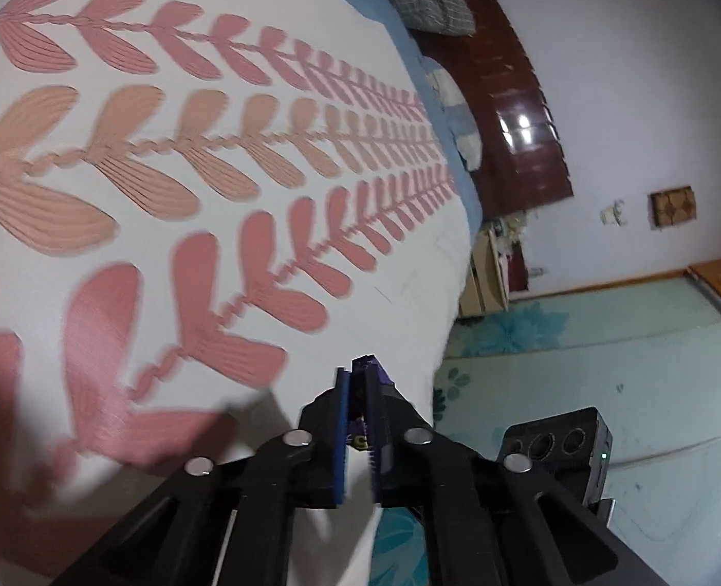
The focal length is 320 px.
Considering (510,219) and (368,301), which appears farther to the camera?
(510,219)

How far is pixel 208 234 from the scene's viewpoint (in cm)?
17.7

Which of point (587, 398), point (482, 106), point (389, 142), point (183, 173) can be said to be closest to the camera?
point (183, 173)

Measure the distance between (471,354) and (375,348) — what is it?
1.47 metres

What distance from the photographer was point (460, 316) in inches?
74.85

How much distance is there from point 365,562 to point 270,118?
455mm

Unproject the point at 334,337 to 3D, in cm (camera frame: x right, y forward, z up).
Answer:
(-2.2, 27.0, -3.8)

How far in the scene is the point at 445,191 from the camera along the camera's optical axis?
0.81 metres

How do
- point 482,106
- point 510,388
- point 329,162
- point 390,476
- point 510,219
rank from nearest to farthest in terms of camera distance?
1. point 390,476
2. point 329,162
3. point 510,388
4. point 482,106
5. point 510,219

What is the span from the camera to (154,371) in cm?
11.6

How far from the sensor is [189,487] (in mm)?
58

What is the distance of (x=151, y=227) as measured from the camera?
0.454 ft

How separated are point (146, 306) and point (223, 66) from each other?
0.731 feet

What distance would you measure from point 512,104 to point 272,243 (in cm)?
187.7

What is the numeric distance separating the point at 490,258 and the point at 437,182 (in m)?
1.03

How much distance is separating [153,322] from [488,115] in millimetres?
1900

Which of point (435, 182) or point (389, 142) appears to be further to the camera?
point (435, 182)

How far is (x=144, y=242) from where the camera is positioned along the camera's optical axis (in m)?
0.13

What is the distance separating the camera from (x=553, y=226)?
1.75 m

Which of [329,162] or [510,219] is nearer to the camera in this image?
[329,162]

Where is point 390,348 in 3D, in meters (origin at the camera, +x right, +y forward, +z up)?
(0.036, 0.370, -0.066)

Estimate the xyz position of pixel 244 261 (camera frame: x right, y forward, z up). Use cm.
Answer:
(-7.7, 20.0, 2.1)

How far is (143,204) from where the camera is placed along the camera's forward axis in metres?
0.14
